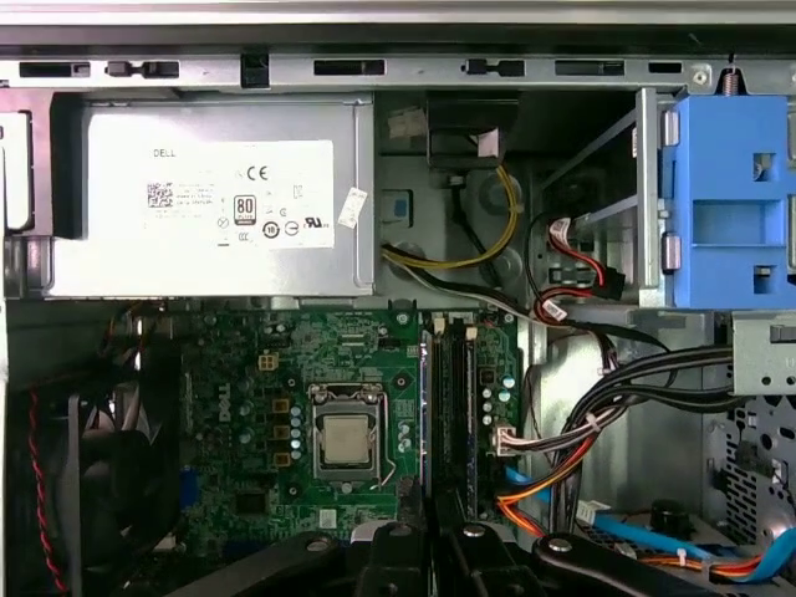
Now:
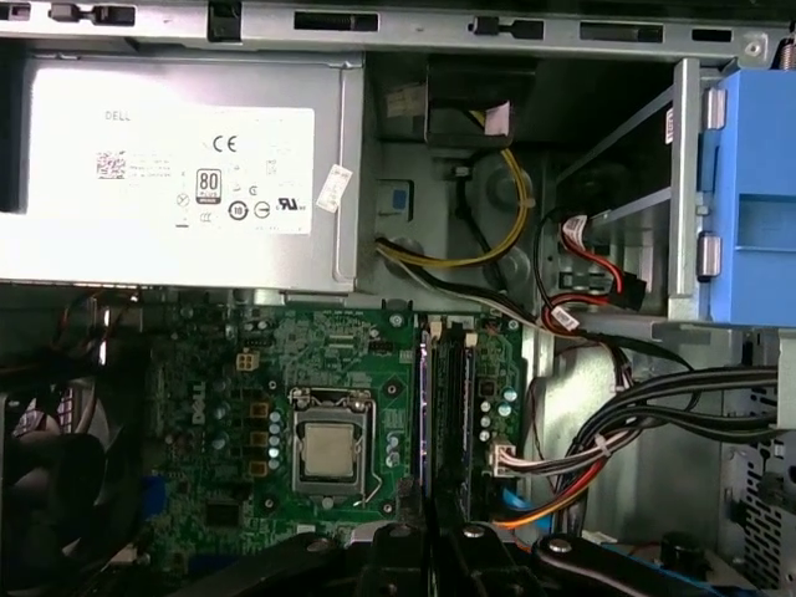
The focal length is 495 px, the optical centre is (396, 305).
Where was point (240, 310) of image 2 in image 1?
[259, 315]
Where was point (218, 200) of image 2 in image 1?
[253, 222]
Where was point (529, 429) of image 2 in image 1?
[527, 412]
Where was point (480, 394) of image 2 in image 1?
[482, 383]
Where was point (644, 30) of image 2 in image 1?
[608, 65]
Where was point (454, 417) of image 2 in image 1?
[459, 404]
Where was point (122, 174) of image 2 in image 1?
[170, 203]
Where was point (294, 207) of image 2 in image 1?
[318, 224]
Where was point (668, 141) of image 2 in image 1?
[634, 155]
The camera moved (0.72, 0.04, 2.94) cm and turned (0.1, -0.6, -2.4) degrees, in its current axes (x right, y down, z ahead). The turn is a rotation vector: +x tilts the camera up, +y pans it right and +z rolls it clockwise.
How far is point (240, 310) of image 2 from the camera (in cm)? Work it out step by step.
Same point in image 1: (259, 315)
Lens distortion: small
With the camera's turn undone = (259, 315) rotated by (-0.1, 0.6, 2.4) degrees = (264, 310)
Parallax in x = 264 - 240 = 24 px
Pixels from centre = 264 - 396 = -132 px
Depth = (focal length * move right - pixels from centre * move ahead) / parallax = (495 * 0.72 - (-132) * 2.94) / 24 = (356.4 - (-388.08)) / 24 = 744.48 / 24 = 31.0 cm
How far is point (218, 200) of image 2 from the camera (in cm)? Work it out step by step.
Same point in image 1: (253, 222)
Lens distortion: small
With the camera's turn undone = (253, 222) rotated by (-0.1, 0.6, 2.4) degrees = (262, 217)
Parallax in x = 262 - 218 = 44 px
Pixels from centre = 262 - 396 = -134 px
Depth = (focal length * move right - pixels from centre * move ahead) / parallax = (495 * 0.72 - (-134) * 2.94) / 44 = (356.4 - (-393.96)) / 44 = 750.36 / 44 = 17.1 cm
